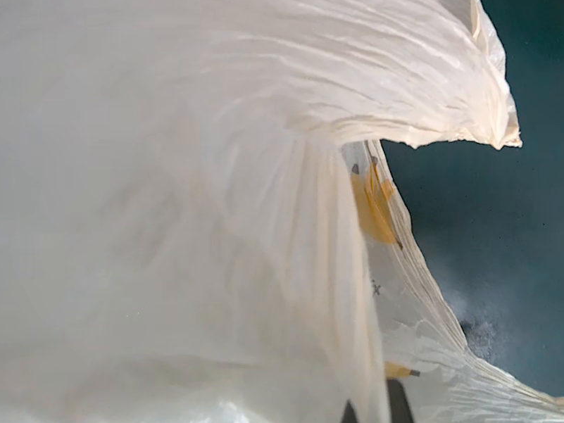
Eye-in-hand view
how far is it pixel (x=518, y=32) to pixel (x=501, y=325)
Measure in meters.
~0.202 metres
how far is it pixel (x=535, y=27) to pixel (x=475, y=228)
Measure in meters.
~0.146 metres
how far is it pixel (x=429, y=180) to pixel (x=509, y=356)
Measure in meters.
~0.139 metres
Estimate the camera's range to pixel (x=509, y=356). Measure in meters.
~0.340 metres
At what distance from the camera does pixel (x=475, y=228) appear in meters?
~0.325 metres
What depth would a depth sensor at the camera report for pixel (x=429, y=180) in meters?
~0.317 metres
